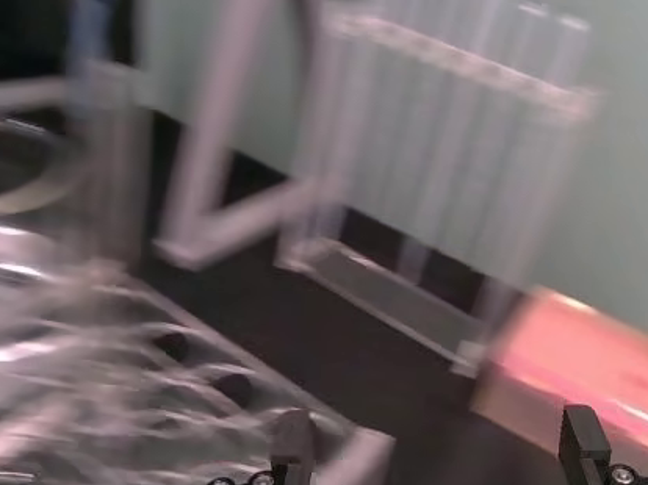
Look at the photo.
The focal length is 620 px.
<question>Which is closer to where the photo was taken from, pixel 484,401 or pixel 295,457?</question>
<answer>Pixel 295,457.</answer>
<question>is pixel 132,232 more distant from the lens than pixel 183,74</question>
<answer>No.</answer>
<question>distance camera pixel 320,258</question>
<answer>Around 18.3 in.</answer>
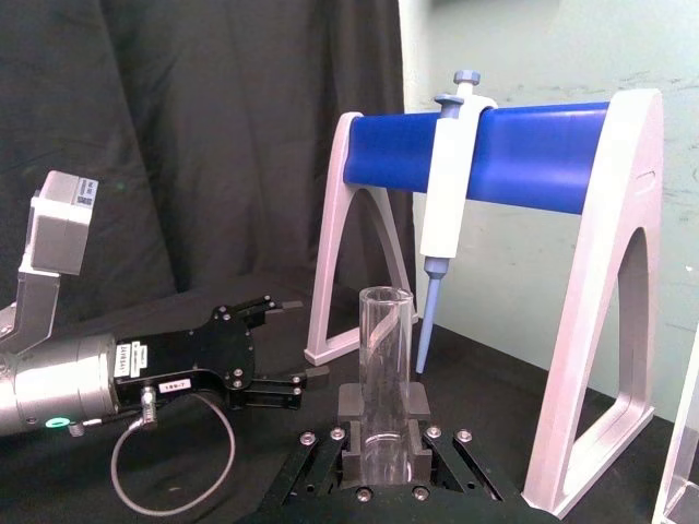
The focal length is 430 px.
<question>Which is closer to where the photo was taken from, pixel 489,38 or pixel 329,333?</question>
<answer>Pixel 329,333.</answer>
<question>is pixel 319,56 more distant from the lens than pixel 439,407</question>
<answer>Yes.</answer>
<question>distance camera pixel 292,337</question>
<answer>Around 22.3 in.</answer>
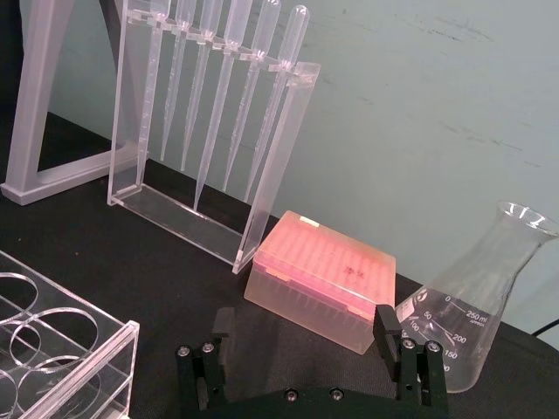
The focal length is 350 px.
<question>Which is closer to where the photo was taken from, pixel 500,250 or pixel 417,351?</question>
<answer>Pixel 417,351.</answer>
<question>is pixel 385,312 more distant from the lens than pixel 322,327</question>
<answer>No.</answer>
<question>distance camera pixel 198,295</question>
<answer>Around 11.3 in.</answer>
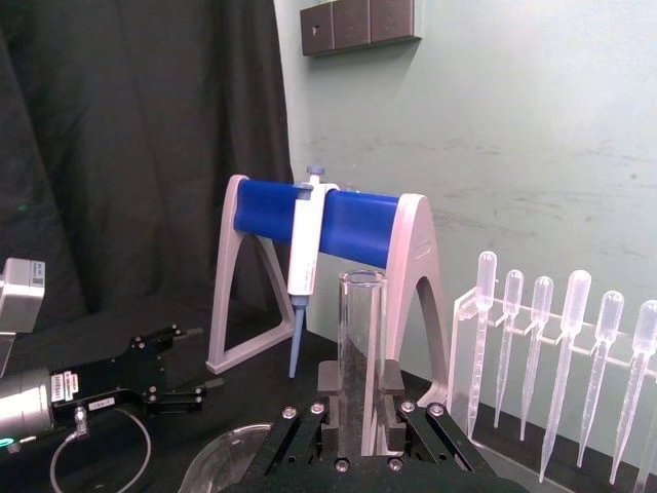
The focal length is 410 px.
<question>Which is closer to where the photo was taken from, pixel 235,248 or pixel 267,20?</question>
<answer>Pixel 235,248.</answer>
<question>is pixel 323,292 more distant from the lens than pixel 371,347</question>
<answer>Yes.</answer>
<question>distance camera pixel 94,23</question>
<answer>Around 26.5 in.</answer>
